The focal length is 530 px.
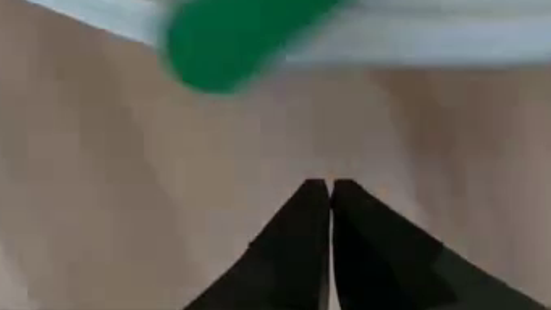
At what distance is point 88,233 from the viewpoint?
0.411 ft

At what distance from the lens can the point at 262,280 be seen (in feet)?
0.212

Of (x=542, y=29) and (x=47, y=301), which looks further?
(x=47, y=301)

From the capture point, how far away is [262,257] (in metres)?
0.070

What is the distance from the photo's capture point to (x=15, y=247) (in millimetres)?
128

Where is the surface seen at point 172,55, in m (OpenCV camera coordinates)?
(-0.020, -0.019, 0.100)

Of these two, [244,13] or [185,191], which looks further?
[185,191]

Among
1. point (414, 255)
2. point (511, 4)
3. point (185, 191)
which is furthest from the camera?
point (185, 191)

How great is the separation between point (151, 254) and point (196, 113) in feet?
0.126

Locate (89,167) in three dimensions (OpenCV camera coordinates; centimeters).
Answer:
(-4.1, 0.3, 11.8)

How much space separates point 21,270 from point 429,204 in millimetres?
99

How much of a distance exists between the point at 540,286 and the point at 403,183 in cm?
4.2

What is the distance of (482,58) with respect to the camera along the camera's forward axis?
10.1 centimetres

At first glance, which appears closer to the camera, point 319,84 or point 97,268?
point 319,84

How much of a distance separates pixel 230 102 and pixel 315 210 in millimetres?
34

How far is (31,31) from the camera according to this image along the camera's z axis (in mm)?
104

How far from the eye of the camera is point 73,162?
118 mm

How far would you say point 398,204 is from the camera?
0.385 ft

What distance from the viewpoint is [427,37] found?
100 mm

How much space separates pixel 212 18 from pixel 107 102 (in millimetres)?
30

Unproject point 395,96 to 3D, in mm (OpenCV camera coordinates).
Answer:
(24, -12, 105)

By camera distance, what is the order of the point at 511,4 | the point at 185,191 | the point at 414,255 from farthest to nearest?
the point at 185,191
the point at 511,4
the point at 414,255

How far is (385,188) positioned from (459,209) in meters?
0.017
